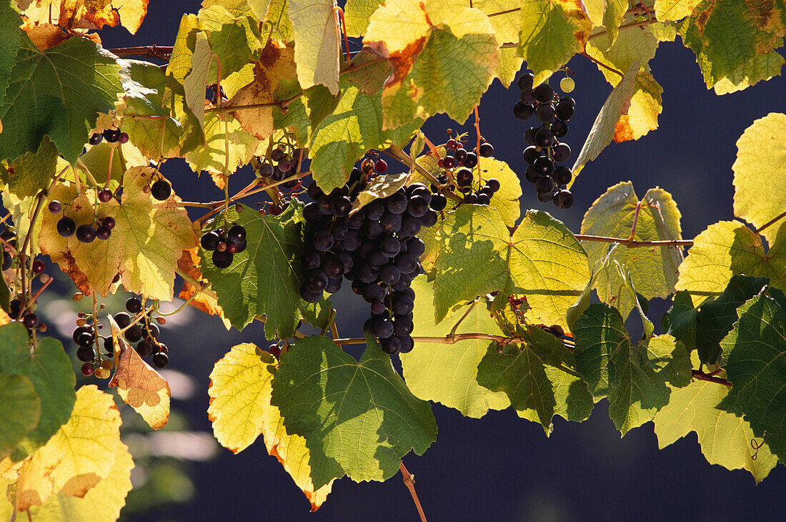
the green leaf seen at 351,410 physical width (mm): 118
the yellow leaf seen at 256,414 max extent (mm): 130
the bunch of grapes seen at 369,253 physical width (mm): 98
